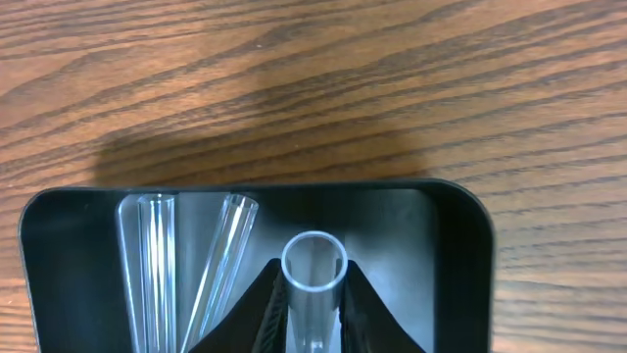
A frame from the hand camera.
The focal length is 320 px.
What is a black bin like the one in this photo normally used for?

Holding or storing small items

Find the distance between the tray at (460, 256) and the camera.

Roughly 131 millimeters from the viewpoint.

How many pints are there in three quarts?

Six pints

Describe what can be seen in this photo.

A black bin with rounded corners sits on a brown wooden surface with visible grain. Several clear, tube-like objects are in the bin. Black gripper fingers reach in from the bottom of the view, around a clear tube with a round rim.

What distance is the spot at (461, 313) from the camera at?

The depth is 131 millimeters.

Give me the range from the camera to the spot at (47, 294).

140 millimeters.

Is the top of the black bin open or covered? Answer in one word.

Open

